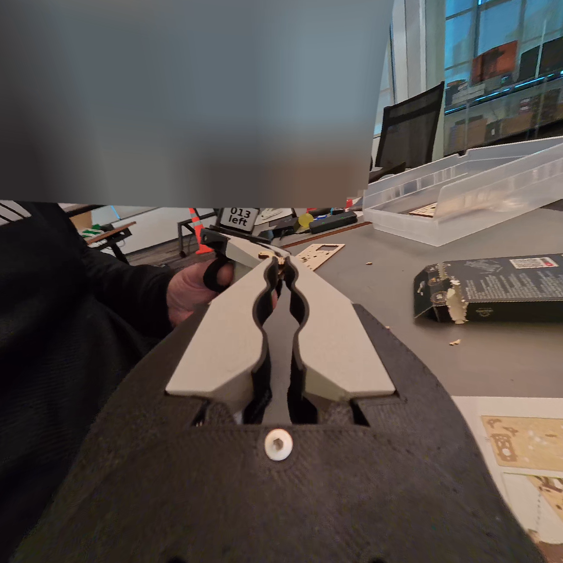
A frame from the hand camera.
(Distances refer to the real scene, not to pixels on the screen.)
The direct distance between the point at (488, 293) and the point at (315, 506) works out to 0.3 meters.
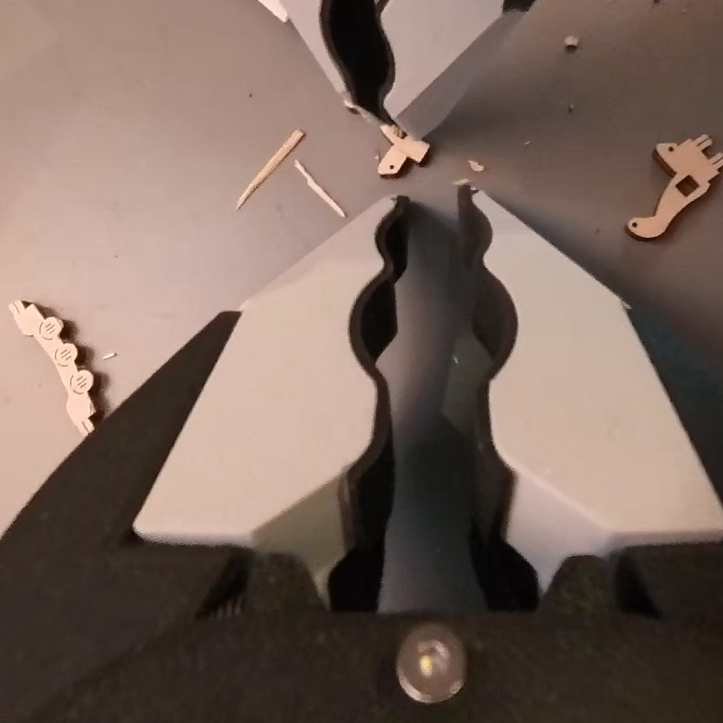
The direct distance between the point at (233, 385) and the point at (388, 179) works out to 0.1 meters.
